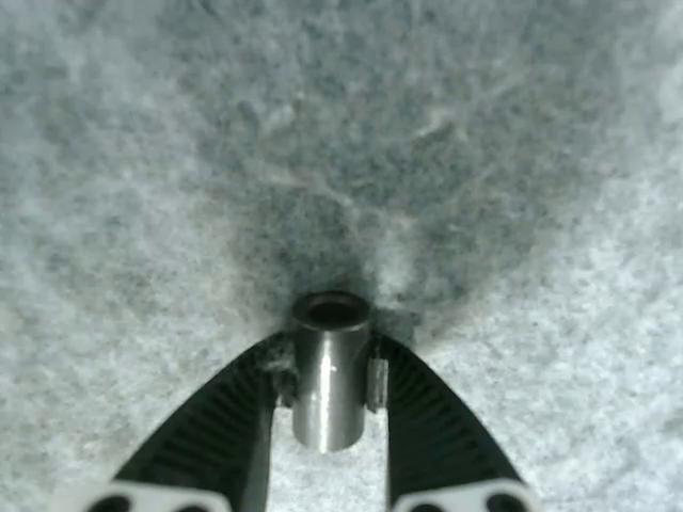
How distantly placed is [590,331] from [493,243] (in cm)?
4.2

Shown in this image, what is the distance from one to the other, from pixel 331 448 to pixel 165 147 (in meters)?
0.084

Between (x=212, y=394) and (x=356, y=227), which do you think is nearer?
(x=212, y=394)

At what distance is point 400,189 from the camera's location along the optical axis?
12.4 cm

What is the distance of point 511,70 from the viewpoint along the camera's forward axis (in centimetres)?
11.0

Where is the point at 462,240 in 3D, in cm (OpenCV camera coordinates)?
(2.9, -0.4, 13.0)

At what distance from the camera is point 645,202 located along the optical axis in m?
0.124

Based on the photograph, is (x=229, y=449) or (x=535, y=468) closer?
(x=229, y=449)

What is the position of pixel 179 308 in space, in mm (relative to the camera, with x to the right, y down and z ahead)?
(-51, 15, 141)

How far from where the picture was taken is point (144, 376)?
0.152 metres

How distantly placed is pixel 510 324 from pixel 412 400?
0.052 meters

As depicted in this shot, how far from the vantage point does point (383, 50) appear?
109mm

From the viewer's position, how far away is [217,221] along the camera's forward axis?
0.419 ft

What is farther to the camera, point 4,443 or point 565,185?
point 4,443

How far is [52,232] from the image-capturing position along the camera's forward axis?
130 millimetres

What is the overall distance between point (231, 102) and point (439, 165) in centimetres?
5.3

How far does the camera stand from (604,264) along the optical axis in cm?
13.1

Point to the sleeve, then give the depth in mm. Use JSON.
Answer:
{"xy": [332, 421], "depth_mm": 115}
